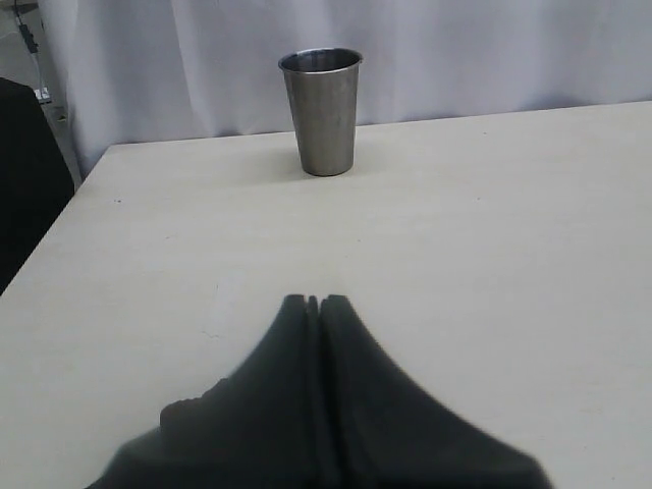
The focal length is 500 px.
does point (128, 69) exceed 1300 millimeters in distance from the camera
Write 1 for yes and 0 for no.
0

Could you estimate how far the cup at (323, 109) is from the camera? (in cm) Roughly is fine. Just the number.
52

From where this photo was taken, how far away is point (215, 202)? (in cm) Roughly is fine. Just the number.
55

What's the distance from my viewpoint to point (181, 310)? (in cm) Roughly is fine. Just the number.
40

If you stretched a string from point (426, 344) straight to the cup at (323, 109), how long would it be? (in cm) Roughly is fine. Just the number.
28

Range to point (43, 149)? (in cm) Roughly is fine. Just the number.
54

